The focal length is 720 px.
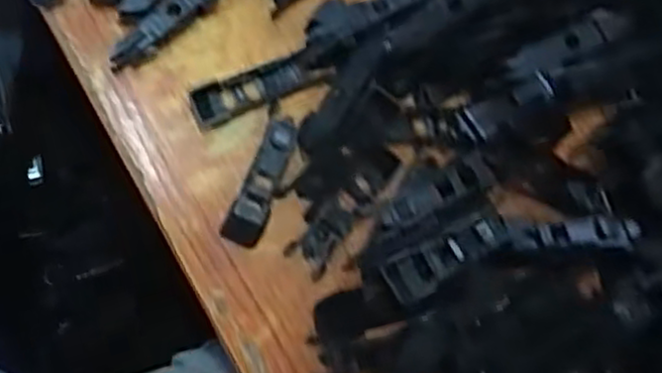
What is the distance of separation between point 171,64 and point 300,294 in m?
0.12

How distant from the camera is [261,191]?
13.03 inches

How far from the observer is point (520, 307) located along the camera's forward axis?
33.6cm

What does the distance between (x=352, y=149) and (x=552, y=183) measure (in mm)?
101

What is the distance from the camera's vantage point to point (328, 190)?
347mm

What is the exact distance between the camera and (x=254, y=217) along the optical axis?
1.077 ft

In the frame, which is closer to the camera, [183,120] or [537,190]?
[183,120]

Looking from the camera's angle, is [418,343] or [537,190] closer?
[418,343]

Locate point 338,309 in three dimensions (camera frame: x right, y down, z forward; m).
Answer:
(0.001, 0.055, 0.339)

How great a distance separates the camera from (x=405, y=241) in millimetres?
331

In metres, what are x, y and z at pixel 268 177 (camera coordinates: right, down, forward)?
(-0.030, -0.005, 0.336)

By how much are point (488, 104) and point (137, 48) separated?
0.17m

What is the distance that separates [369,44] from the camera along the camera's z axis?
12.88 inches

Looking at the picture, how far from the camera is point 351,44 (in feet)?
1.08

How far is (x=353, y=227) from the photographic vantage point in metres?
0.35

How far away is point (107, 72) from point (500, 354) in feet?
0.70

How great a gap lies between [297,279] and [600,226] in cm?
13.3

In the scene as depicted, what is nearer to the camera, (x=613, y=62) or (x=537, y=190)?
(x=613, y=62)

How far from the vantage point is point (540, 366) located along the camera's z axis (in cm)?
32.6

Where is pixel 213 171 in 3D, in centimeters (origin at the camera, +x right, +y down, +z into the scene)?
(-5.7, -0.7, 33.8)

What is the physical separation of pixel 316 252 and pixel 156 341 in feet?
1.15
